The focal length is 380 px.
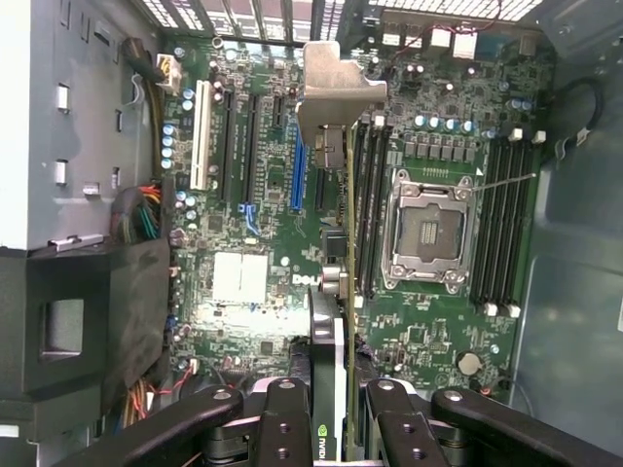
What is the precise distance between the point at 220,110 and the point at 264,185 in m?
0.071

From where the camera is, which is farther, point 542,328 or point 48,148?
point 542,328

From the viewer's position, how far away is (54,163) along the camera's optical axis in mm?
194

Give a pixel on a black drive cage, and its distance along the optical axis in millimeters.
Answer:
(88, 321), 204 millimeters

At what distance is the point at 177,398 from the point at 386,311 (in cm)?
19.7

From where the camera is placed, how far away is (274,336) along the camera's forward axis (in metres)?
0.336

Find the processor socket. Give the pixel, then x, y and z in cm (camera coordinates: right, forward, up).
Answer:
(427,228), at (10.0, 32.8, 0.8)

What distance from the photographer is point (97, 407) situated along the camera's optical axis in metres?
0.216

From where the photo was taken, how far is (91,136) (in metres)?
0.227

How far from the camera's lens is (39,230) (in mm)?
187

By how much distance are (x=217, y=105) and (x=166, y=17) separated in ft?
0.229

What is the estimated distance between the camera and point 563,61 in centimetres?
30.7

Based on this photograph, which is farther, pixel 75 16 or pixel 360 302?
pixel 360 302

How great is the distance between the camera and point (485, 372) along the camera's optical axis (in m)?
0.346

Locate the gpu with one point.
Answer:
[341, 292]

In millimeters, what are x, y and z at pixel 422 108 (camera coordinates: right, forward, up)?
(94, 319, 108)

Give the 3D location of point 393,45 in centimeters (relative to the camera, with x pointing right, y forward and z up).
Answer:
(6.5, 29.9, 15.1)

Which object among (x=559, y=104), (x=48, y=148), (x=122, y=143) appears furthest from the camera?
(x=559, y=104)

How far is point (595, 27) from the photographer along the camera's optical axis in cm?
23.6

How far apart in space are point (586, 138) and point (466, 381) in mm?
224
